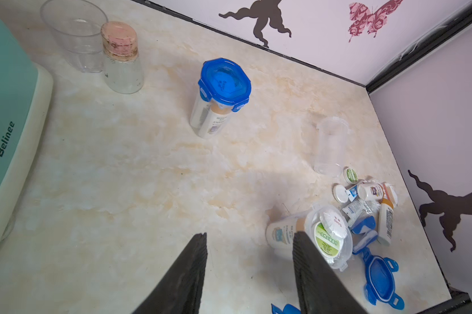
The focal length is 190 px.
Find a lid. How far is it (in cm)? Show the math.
Pixel: (225, 84)
Opposite edges: (201, 70), (249, 94)
Apparent span = √((249 - 201)² + (94 - 70)²) = 54 px
Actual span ≈ 8.3 cm
Depth = focal length × actual span / apparent span = 190 × 8.3 / 54 = 29.2 cm
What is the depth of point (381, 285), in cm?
44.4
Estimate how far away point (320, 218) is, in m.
0.283
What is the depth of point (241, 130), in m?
0.461
